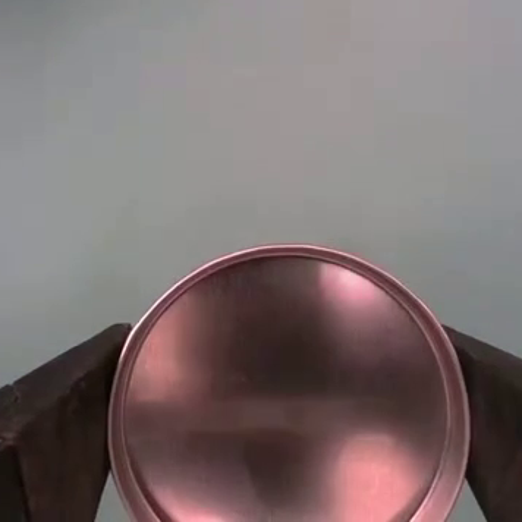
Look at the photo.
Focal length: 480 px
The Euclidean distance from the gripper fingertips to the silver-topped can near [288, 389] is 0.7 inches.
